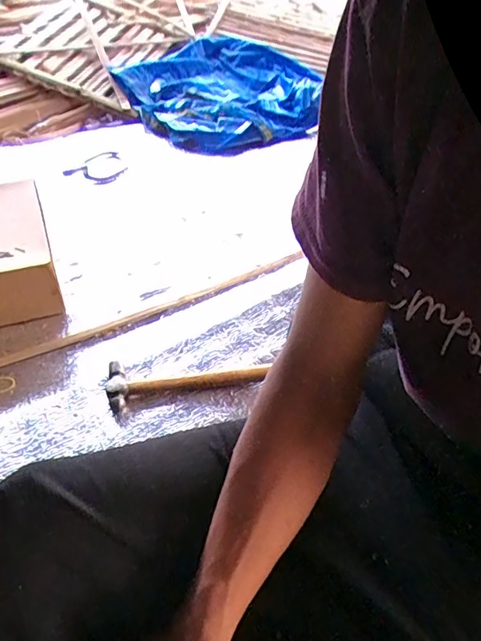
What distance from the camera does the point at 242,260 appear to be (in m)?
0.911

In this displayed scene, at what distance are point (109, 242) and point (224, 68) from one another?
2.622ft

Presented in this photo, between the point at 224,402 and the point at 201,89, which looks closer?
the point at 224,402

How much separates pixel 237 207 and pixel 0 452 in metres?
0.651

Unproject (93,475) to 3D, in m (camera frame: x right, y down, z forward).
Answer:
(-0.126, 0.132, 0.416)

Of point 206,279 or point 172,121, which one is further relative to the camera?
point 172,121

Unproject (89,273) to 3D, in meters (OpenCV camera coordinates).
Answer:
(-0.263, -0.081, 0.847)

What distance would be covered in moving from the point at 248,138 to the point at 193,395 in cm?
77.3

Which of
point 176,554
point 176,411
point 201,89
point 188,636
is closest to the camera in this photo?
point 188,636

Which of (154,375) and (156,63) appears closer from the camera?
(154,375)

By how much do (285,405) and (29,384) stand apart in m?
0.455

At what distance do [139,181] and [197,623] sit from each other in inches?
37.97

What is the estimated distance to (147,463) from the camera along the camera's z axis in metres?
0.434

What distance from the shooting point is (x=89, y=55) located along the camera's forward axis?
4.762 ft

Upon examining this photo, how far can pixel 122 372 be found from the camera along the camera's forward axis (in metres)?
0.668

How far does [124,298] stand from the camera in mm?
795

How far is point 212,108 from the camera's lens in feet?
4.165

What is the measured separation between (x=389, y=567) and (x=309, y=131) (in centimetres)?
105.3

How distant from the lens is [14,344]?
2.378 ft

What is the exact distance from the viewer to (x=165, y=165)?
45.33 inches

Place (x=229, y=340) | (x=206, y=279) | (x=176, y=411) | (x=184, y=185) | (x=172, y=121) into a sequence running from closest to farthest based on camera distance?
(x=176, y=411)
(x=229, y=340)
(x=206, y=279)
(x=184, y=185)
(x=172, y=121)

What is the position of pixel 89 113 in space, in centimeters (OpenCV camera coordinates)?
(-40.9, -56.0, 132.3)

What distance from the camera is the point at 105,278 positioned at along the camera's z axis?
0.837m
